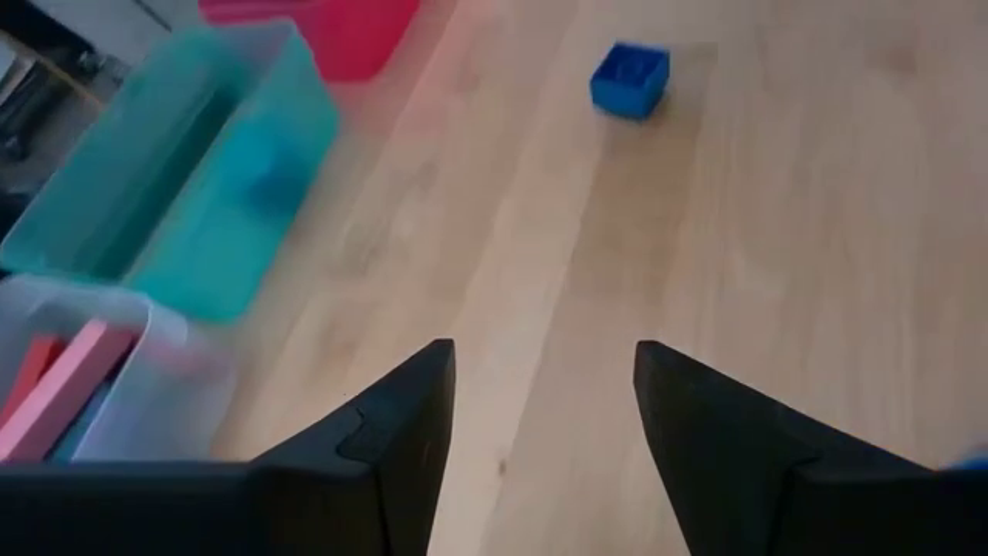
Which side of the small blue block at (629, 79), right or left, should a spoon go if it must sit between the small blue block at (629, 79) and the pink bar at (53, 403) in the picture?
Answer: left
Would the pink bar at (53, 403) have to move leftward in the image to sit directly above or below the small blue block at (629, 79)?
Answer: no
